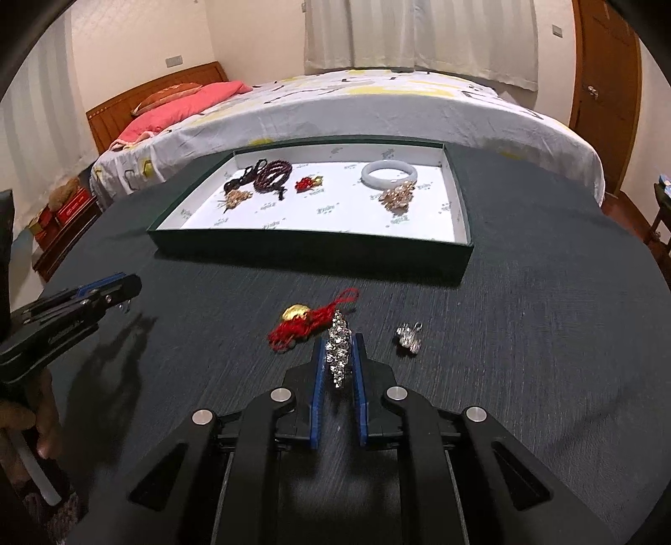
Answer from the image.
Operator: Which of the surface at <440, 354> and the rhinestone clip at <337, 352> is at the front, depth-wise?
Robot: rhinestone clip at <337, 352>
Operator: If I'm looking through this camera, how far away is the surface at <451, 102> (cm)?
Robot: 38.0
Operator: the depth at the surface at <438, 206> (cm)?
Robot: 24.4
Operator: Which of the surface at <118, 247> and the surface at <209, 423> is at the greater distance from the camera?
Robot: surface at <118, 247>
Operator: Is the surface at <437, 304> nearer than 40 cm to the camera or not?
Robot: yes
